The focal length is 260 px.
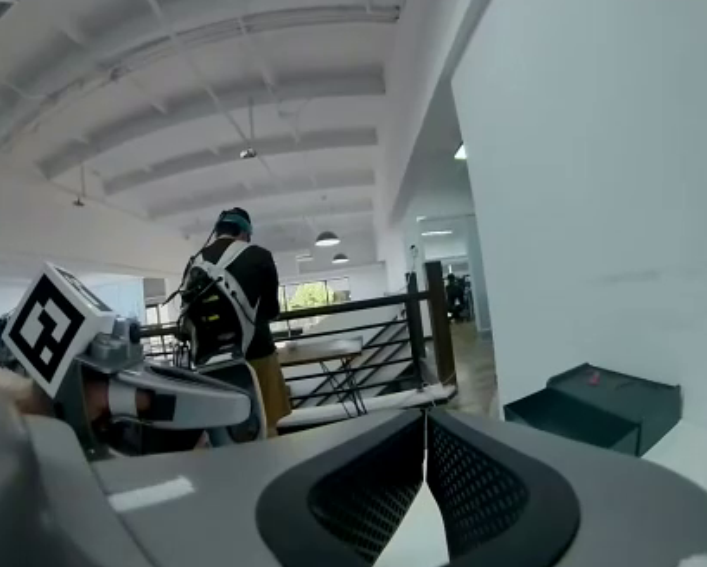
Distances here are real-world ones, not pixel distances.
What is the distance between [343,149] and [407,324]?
9.319 ft

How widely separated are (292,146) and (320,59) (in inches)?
57.21

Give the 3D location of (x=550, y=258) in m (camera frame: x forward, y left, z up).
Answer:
(0.582, -0.536, 0.072)

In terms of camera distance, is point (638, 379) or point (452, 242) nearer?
point (638, 379)

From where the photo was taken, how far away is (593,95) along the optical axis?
32.8cm

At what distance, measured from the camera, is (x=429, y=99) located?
1.292 metres

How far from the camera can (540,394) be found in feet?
1.437

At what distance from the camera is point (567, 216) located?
491 mm

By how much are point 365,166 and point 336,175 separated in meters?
0.552

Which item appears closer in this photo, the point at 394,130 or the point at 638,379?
the point at 638,379

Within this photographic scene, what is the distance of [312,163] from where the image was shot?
166.07 inches

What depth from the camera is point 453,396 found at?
2078 millimetres

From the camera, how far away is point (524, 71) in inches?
21.07

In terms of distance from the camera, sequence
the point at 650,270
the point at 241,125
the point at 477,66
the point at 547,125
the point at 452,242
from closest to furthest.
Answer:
1. the point at 650,270
2. the point at 547,125
3. the point at 477,66
4. the point at 241,125
5. the point at 452,242

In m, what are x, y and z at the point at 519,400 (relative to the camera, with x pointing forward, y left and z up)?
(0.442, -0.333, -0.251)

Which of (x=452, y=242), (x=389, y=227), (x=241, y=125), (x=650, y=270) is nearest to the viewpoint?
(x=650, y=270)

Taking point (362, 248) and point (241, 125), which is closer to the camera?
point (241, 125)

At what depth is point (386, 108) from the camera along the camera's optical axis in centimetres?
279.4

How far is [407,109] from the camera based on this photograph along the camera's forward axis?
1855mm

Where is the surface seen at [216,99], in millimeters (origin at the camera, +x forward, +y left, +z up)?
(2595, 1652, 2016)

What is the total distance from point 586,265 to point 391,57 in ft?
9.446

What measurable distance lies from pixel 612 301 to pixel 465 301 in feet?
14.660

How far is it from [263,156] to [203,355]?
3653mm
